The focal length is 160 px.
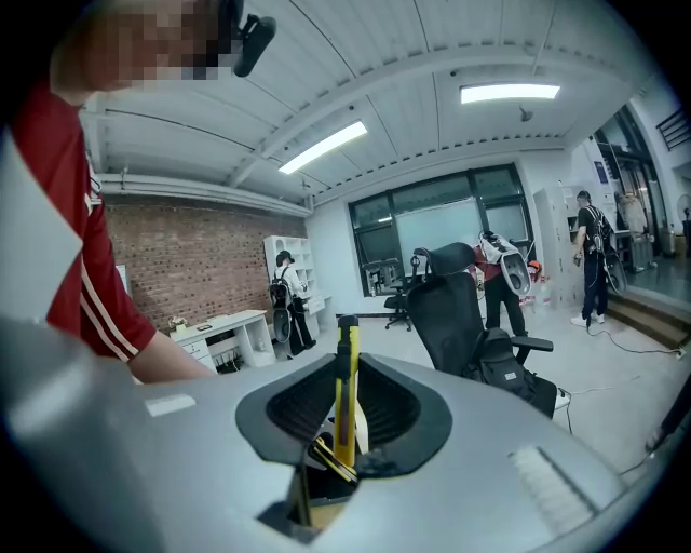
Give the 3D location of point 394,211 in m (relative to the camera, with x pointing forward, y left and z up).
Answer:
(3.184, -0.963, 1.301)

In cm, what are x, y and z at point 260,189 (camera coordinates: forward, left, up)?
(268.2, 167.3, 160.9)

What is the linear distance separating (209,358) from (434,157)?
4.33 metres

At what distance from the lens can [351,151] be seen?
2.17 m

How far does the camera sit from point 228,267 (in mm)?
2189

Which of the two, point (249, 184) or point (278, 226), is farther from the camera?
point (278, 226)

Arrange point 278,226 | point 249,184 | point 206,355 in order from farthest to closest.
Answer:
1. point 278,226
2. point 249,184
3. point 206,355

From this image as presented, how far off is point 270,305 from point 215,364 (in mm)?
1339

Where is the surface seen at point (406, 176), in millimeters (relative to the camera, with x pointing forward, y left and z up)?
(2670, -1084, 1811)

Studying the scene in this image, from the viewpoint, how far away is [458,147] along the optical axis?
2044 millimetres

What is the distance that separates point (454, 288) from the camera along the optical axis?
72.4 cm

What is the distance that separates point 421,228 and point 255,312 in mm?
3245

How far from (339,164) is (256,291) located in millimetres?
2602

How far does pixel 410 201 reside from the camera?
118.96 inches

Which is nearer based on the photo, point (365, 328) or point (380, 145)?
point (380, 145)

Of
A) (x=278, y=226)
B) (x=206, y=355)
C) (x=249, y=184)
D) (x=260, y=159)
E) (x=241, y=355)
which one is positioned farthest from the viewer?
(x=278, y=226)

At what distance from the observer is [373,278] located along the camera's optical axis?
354.7cm

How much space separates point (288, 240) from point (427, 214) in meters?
2.74

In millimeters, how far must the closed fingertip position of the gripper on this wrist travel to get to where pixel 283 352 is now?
2717

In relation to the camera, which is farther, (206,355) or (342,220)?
(342,220)

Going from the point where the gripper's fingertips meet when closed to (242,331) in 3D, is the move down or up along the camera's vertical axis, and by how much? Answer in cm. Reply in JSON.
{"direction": "down", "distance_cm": 70.6}

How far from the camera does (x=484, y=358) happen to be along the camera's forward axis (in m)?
0.58

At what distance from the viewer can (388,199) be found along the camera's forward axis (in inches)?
125.42

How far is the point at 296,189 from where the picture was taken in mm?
3041

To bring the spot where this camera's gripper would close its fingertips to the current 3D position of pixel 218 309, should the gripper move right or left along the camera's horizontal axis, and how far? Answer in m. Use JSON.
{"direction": "left", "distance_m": 1.885}

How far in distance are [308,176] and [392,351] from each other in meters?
3.15

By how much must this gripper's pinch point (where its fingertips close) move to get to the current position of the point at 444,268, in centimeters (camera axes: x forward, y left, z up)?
(49.2, -39.4, 7.4)
